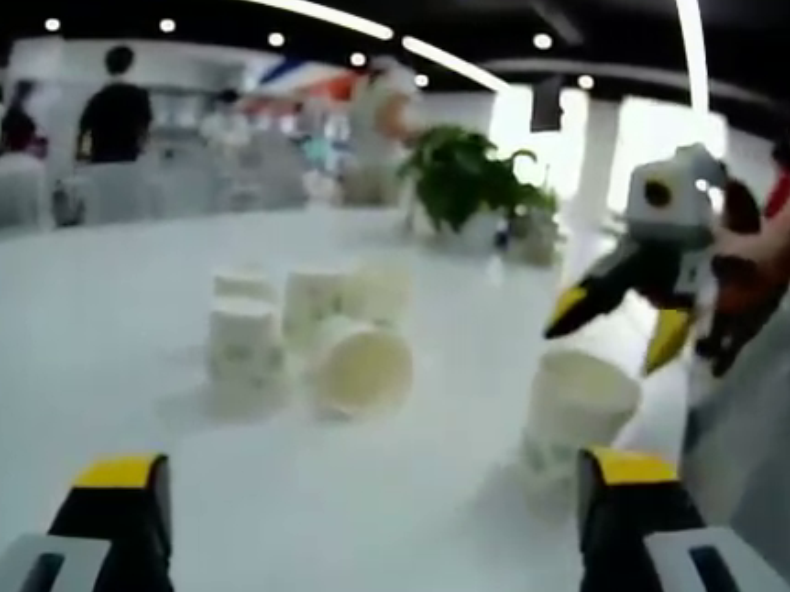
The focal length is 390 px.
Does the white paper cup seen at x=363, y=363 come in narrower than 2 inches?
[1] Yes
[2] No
[2]

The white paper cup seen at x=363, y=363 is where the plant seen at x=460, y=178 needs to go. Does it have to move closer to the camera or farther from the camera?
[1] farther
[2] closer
[2]

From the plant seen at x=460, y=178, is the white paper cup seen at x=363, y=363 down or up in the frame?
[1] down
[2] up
[1]

